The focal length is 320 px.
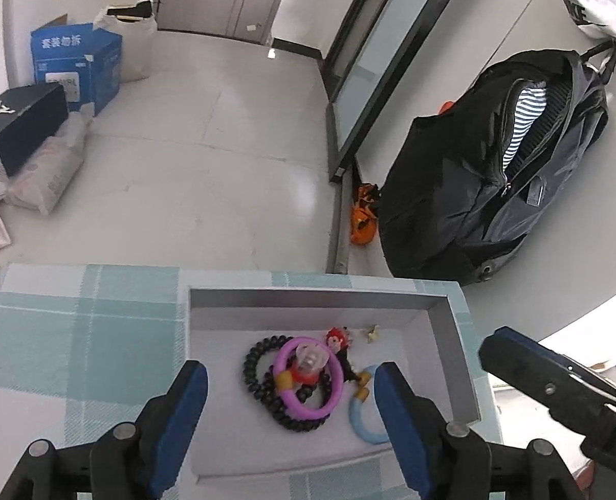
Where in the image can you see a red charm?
(336, 339)

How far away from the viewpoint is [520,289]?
41.5cm

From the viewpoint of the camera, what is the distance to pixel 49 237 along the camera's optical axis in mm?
595

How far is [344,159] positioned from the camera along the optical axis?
1005 millimetres

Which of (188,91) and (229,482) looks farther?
(188,91)

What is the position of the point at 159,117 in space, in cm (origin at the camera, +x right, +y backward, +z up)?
(-53.7, -101.0, 51.2)

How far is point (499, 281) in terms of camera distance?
0.462 m

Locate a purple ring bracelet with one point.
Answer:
(309,381)

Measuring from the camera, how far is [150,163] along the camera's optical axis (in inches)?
33.74

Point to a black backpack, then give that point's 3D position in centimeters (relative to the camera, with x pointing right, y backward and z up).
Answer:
(494, 167), at (20.9, -30.3, 9.9)

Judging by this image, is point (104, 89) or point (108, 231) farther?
point (104, 89)

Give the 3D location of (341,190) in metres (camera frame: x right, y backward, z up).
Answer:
(0.113, -1.065, 0.205)

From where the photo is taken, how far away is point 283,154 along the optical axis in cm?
109.9

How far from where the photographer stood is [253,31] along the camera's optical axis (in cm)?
179.4

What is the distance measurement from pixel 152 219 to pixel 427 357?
0.738m

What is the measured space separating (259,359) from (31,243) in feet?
2.473

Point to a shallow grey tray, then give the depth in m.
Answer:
(315, 297), 0.186 m

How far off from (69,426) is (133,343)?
2.90 inches

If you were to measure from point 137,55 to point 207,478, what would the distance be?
146.0 centimetres

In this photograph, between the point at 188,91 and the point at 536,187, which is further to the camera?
the point at 188,91

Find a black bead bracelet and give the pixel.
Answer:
[262,373]

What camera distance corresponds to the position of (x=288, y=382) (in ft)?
0.573

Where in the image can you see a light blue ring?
[359, 426]
